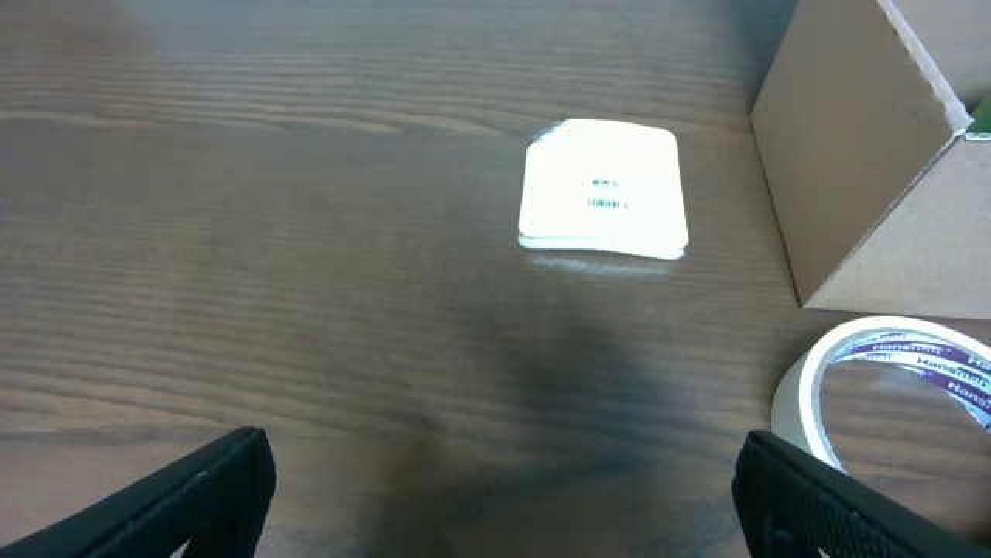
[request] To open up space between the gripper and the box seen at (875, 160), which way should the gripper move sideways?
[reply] left
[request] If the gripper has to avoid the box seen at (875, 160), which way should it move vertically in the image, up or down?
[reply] down
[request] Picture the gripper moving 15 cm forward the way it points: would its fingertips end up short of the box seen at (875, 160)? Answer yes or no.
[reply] no
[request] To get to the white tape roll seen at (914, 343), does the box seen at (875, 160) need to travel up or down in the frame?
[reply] down
